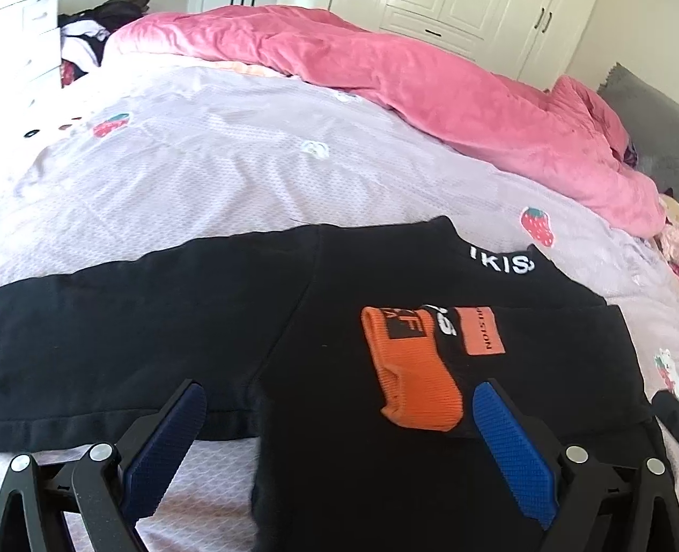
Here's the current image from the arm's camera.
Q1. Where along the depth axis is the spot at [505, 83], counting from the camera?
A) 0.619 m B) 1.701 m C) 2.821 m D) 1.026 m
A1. D

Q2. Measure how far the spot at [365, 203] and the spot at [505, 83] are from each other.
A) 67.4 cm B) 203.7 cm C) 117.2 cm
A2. C

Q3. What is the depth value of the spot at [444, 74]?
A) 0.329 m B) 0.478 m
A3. B

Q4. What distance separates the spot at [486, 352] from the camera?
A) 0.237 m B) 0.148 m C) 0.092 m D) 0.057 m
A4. A

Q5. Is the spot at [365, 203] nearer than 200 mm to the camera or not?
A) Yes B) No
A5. B

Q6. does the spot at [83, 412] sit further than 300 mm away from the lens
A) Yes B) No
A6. B

